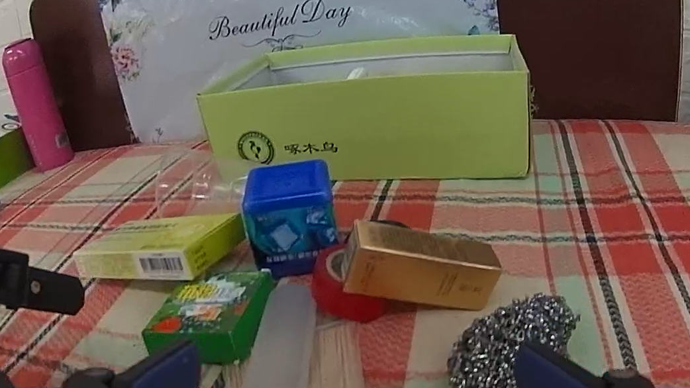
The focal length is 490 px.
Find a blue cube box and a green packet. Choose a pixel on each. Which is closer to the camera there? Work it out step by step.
Blue cube box: at (292, 217), depth ≈ 28.7 cm
Green packet: at (212, 313), depth ≈ 25.3 cm
Compare the depths: 25.3 < 28.7
Closer: green packet
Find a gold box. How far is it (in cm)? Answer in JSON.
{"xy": [420, 264], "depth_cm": 24.6}
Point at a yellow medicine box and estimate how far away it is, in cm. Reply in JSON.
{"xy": [161, 250], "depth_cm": 28.5}
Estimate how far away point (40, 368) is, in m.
0.252
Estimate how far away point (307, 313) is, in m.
0.258
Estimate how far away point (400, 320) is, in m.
0.263
